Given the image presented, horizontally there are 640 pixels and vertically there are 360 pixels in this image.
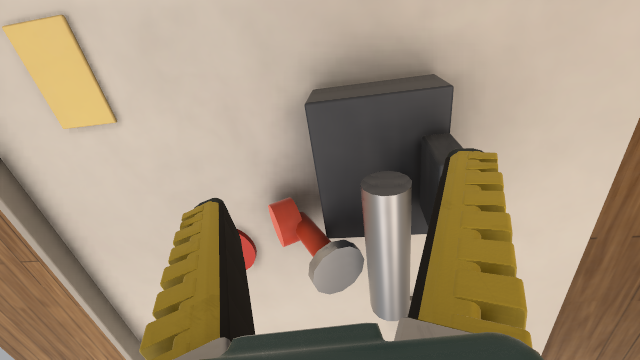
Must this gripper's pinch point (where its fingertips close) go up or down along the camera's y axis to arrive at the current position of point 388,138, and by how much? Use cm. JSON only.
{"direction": "up", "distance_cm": 4.0}

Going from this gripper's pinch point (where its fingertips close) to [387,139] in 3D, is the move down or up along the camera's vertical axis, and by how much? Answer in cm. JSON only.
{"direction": "up", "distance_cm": 3.9}

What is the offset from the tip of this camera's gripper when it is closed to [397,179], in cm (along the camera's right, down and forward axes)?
(4.0, -1.0, 2.8)

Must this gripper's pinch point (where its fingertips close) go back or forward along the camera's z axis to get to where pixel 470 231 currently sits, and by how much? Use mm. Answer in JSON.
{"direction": "back", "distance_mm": 63}

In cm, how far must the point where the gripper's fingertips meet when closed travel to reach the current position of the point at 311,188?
14.6

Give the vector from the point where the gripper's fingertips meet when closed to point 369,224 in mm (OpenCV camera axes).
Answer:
(24, 17, 31)

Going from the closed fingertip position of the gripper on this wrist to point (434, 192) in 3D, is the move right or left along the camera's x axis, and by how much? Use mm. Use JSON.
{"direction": "right", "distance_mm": 65}

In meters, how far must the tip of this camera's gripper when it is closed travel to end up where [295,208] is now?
0.124

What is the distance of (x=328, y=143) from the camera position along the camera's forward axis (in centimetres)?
20.8

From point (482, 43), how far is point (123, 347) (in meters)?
0.601

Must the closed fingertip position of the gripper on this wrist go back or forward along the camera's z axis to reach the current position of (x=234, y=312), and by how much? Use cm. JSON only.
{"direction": "back", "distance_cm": 5.8}

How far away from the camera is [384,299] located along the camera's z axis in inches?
7.73

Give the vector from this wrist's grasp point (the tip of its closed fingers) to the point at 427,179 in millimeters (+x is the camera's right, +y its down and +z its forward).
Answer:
(67, -10, 50)

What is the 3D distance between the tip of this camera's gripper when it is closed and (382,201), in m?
0.033

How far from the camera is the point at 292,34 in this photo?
0.714ft

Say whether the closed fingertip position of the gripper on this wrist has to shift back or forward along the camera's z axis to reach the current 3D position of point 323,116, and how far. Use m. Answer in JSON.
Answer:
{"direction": "forward", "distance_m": 0.058}

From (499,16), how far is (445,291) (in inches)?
8.70

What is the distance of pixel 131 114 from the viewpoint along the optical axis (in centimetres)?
26.4

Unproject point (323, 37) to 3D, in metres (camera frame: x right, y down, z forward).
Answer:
(0.003, -0.110, 0.217)

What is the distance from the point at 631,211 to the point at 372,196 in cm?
168.3
